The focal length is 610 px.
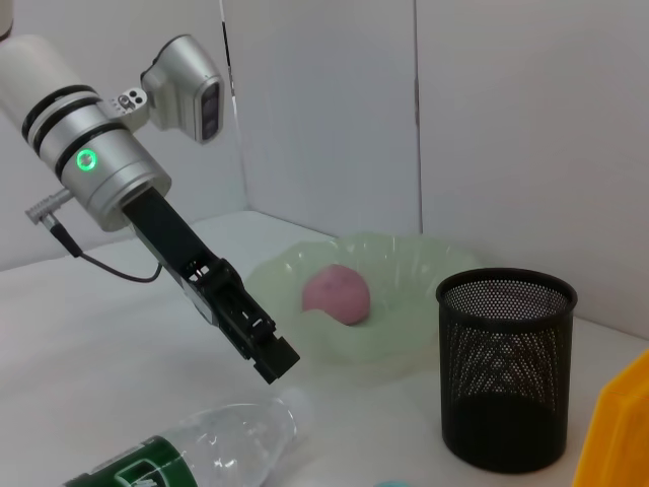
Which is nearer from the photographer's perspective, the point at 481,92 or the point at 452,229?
the point at 481,92

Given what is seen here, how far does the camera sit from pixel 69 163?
0.397m

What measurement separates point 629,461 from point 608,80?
326 mm

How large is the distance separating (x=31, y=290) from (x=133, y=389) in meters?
0.309

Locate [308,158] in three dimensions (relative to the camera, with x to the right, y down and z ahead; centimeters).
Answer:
(-3.1, -11.7, 83.1)

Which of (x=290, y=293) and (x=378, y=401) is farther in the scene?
(x=290, y=293)

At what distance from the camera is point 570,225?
0.543 metres

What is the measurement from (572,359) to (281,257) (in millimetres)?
292

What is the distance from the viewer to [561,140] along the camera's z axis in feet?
1.722

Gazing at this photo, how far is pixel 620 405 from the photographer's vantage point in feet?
0.788

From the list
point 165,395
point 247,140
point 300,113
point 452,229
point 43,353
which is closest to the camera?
point 165,395

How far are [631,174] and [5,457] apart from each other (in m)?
0.506

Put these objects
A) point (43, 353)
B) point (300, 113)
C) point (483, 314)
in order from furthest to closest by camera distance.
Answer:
point (300, 113), point (43, 353), point (483, 314)

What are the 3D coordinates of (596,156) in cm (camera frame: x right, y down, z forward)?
(21.6, -7.2, 50.4)

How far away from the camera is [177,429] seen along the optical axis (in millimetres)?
365

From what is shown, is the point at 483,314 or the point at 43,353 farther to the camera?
the point at 43,353

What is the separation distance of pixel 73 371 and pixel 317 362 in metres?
0.213

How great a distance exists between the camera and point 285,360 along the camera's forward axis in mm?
409

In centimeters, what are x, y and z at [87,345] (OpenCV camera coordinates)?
(-23.0, 9.5, 58.3)

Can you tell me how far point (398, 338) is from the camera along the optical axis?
509 mm

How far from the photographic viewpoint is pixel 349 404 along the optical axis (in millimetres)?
457

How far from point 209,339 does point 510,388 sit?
12.20 inches

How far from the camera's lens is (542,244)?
0.571 meters
